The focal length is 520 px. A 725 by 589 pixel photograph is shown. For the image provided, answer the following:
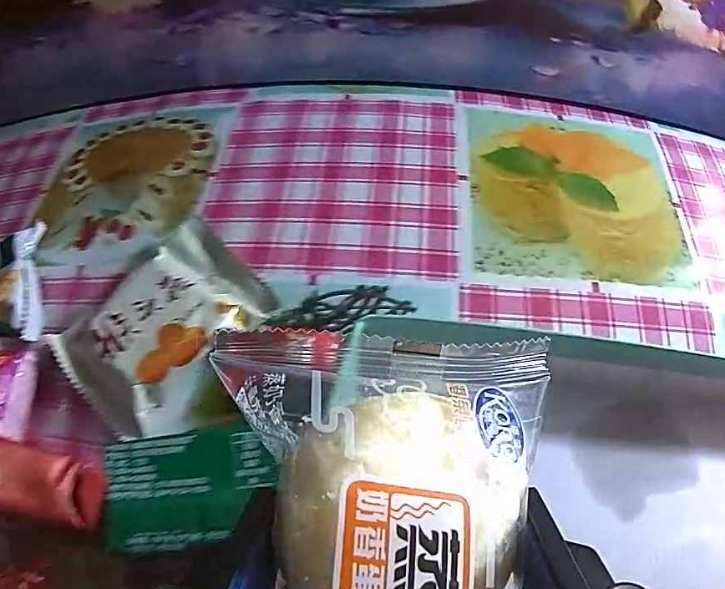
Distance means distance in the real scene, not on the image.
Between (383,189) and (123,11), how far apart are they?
0.691 ft

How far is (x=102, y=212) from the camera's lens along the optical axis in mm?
255

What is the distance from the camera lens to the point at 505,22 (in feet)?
0.830

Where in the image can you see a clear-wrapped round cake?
(402, 530)

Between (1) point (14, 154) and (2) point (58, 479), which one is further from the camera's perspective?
(1) point (14, 154)

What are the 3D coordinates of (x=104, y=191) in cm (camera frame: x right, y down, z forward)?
(-14.7, -6.3, 26.4)

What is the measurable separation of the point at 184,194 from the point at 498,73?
188mm

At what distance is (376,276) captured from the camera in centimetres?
22.1

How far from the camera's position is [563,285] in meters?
0.214

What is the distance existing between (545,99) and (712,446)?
0.215 meters

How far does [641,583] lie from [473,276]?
144mm

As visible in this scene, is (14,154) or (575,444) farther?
(14,154)

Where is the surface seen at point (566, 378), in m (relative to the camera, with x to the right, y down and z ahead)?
(0.076, 0.030, 0.179)

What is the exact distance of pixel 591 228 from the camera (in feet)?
0.754

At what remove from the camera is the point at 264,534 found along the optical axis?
90 millimetres

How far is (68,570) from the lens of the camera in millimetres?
137

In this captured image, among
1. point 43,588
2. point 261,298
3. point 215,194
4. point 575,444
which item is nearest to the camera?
point 43,588

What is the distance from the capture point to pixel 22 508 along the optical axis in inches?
5.01
